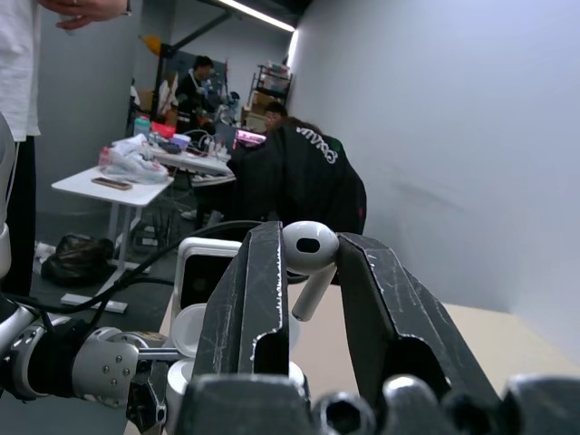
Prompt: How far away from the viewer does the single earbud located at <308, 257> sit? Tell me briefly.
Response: The camera sees the single earbud located at <308, 257> at a depth of 10.1 centimeters.

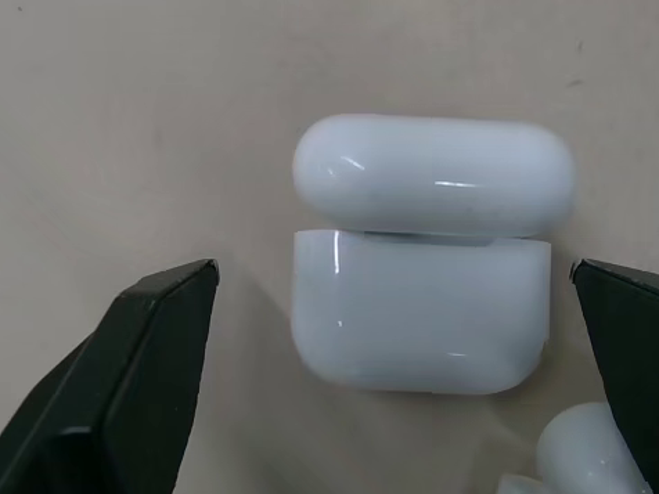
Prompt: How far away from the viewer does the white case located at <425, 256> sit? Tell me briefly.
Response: The camera sees the white case located at <425, 256> at a depth of 9.1 centimeters.

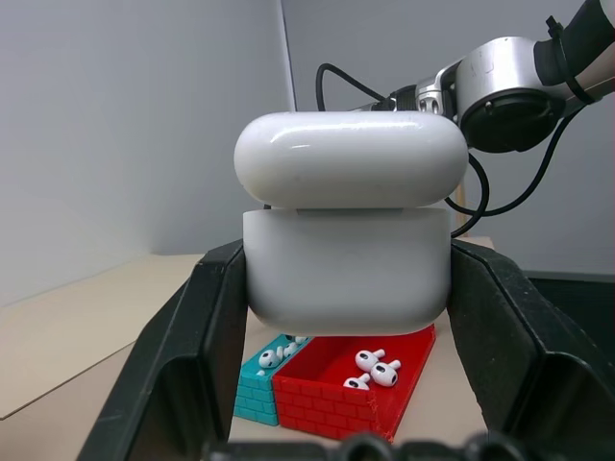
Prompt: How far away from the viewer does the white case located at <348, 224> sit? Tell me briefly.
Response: The camera sees the white case located at <348, 224> at a depth of 8.7 centimeters.

